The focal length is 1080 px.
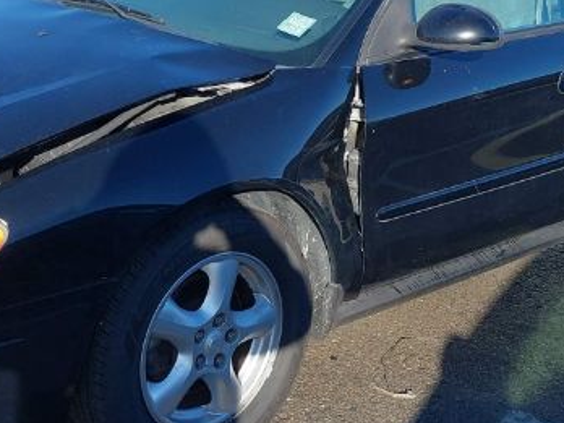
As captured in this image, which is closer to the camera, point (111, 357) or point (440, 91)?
point (111, 357)

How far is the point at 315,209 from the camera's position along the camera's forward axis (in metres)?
2.96

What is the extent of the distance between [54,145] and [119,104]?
0.22m

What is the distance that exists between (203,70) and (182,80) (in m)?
0.10

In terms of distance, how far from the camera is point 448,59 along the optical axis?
324cm

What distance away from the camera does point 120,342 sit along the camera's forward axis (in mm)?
2565

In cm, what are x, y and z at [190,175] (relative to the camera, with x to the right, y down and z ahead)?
(-22, -9, 263)

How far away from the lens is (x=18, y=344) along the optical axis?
241 cm

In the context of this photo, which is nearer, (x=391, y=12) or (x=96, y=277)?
(x=96, y=277)

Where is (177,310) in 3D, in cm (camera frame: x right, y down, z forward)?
(-26, 25, 273)

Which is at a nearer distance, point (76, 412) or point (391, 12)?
point (76, 412)

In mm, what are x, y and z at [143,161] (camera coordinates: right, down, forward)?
(-334, -121, 2578)

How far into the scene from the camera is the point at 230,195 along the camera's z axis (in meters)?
2.76

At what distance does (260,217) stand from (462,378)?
1095mm

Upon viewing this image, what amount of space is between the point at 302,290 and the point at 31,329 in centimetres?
84

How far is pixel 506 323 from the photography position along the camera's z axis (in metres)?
3.96

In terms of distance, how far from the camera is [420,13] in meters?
3.27

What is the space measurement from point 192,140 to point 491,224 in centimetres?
125

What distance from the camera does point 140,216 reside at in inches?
99.7

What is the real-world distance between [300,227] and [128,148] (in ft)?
1.98

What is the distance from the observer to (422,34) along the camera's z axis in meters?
3.12
